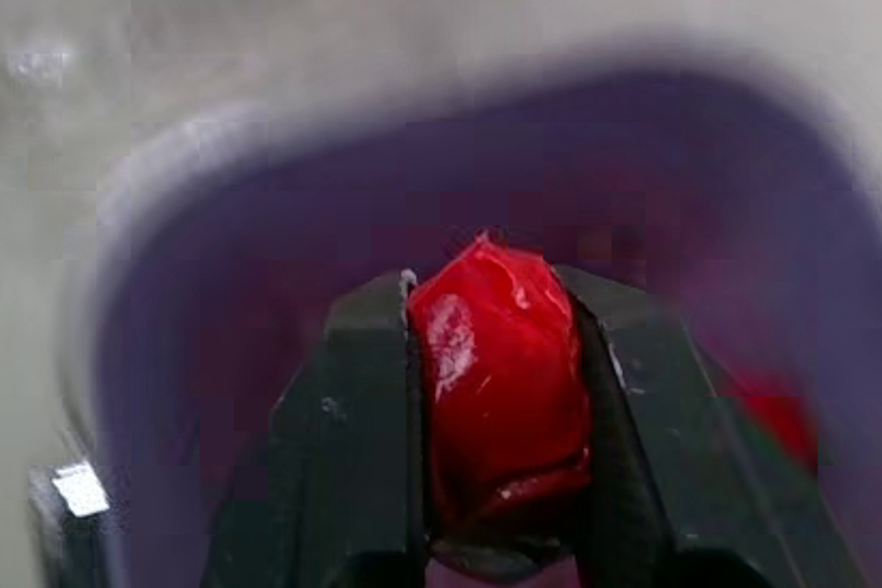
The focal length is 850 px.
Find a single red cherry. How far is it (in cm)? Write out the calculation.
Position in the image: (496, 365)
Edge pixels: (480, 237), (519, 507)
Size in the image = √((519 − 480)² + (507 − 237)²) = 273 px
Real size ≈ 2.5 cm
Depth = focal length × real size / size in the image = 850 × 2.5 / 273 = 7.8 cm
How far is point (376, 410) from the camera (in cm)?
6.6
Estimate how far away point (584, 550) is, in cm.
7.3
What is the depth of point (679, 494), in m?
0.059
